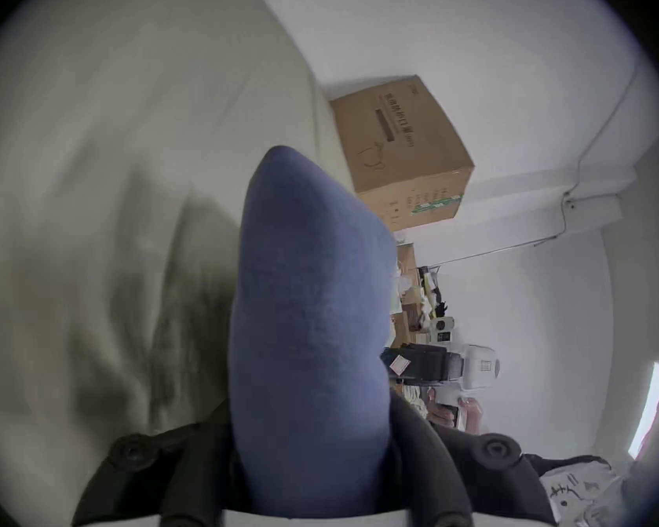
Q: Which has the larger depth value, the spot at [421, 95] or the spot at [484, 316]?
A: spot at [484, 316]
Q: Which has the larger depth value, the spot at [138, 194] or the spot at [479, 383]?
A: spot at [479, 383]
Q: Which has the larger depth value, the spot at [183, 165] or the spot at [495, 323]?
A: spot at [495, 323]
